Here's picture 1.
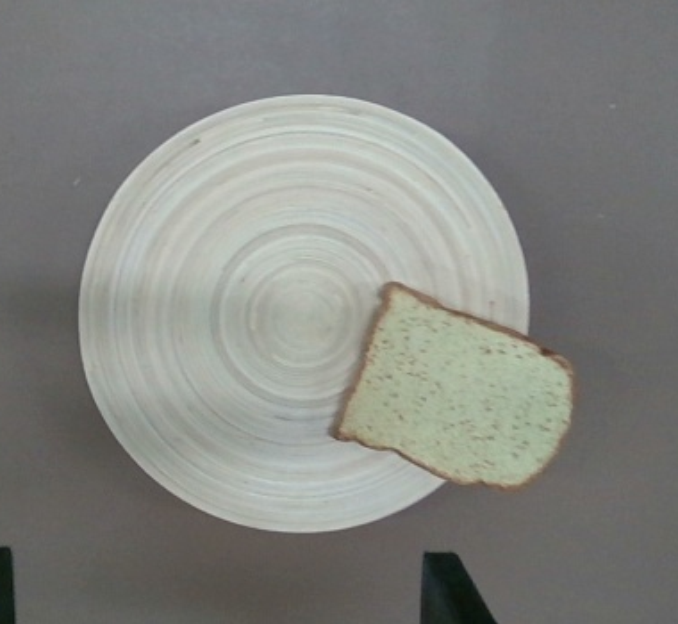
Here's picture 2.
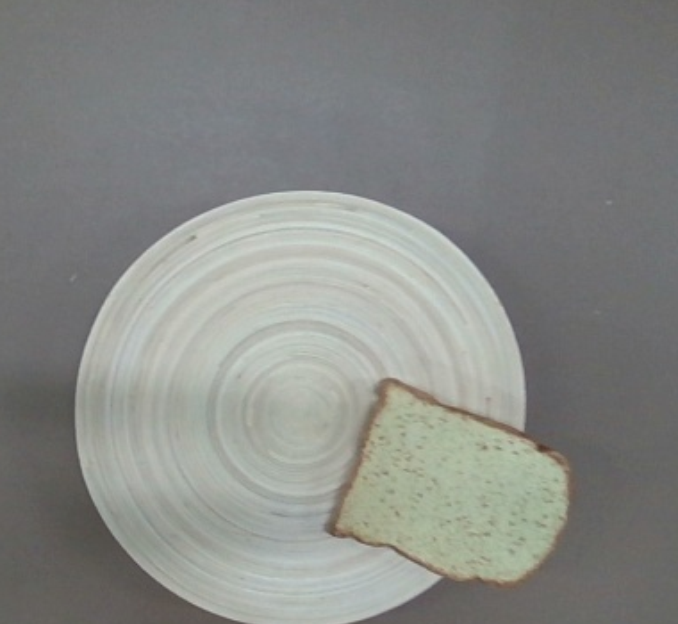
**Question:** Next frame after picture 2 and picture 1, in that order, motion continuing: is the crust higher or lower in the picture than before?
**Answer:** higher

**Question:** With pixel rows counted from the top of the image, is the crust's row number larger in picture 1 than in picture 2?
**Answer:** no

